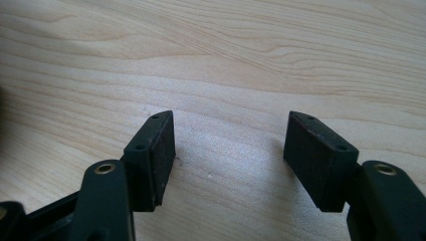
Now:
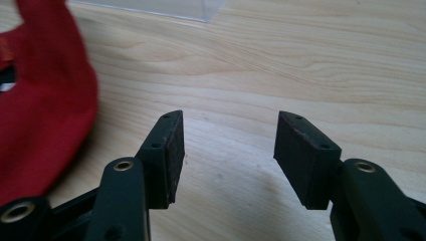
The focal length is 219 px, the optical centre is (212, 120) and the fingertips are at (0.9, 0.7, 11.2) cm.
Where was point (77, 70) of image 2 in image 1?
out of view
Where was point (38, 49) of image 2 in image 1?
out of view
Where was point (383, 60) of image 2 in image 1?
[350, 46]
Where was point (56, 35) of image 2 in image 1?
out of view
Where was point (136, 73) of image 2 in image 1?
[60, 55]
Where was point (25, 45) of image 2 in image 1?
out of view
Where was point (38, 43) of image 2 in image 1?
out of view
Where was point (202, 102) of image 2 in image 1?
[144, 94]
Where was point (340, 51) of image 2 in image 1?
[305, 34]
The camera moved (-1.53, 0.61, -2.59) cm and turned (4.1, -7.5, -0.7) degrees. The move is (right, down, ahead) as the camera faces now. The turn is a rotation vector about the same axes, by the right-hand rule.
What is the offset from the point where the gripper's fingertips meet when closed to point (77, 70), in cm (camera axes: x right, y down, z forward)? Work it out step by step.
Match in image 1: out of view, so can't triangulate
Estimated depth ≈ 15.9 cm
Right of the camera = (x − centre x) × depth ÷ focal length = (77 − 212) × 15.9 ÷ 219 = -9.8 cm
Down from the camera = (y − centre y) × depth ÷ focal length = (70 − 120) × 15.9 ÷ 219 = -3.6 cm
Offset = (right, down, depth) − fingertips = (-9.8, -3.6, 15.9) − (0.9, 0.7, 11.2) = (-10.7, -4.3, 4.7) cm
If I closed now, would that point be between the fingertips? no
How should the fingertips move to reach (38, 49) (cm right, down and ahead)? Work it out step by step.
Match in image 1: out of view, so can't triangulate
Estimated depth ≈ 16.3 cm
Right of the camera ≈ -13.1 cm
Down from the camera ≈ -5.3 cm
Offset = (right, down, depth) − fingertips = (-13.1, -5.3, 16.3) − (0.9, 0.7, 11.2) = (-14.0, -6.0, 5.1) cm
If I closed now, would that point be between the fingertips? no
